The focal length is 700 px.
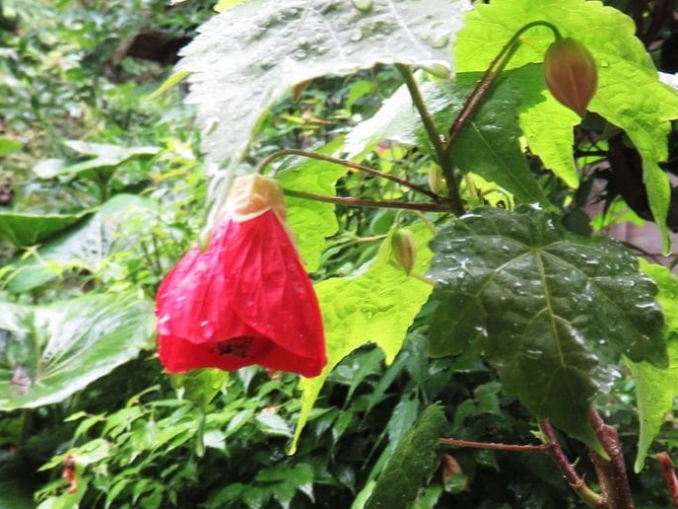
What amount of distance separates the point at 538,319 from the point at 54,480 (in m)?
0.90

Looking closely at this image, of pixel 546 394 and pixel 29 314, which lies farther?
pixel 29 314

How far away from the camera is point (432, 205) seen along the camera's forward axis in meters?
0.32

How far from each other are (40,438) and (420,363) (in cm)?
71

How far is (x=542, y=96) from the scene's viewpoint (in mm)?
343

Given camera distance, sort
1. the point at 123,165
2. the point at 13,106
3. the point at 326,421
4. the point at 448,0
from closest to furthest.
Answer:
the point at 448,0 < the point at 326,421 < the point at 123,165 < the point at 13,106

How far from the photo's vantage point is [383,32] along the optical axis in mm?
215

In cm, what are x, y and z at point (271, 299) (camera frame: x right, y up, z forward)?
(-3, -2, 28)

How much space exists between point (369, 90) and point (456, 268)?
2.44 feet

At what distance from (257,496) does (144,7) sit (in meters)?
1.82

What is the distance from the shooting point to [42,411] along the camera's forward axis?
48.5 inches

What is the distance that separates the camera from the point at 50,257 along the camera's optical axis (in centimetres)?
141

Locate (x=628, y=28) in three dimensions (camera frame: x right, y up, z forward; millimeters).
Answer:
(124, 98, 314)

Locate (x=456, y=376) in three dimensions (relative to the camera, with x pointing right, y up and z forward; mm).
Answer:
(137, -143, 833)

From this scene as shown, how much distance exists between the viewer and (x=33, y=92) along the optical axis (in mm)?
2429

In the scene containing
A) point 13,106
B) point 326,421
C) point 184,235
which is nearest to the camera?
point 326,421

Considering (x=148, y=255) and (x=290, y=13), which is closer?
(x=290, y=13)

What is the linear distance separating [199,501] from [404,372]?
309 mm

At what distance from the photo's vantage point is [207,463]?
2.88ft

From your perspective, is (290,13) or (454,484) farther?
(454,484)

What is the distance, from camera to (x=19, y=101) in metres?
2.40

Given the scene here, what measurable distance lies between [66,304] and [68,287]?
18.0 inches

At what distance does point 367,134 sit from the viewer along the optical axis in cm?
36
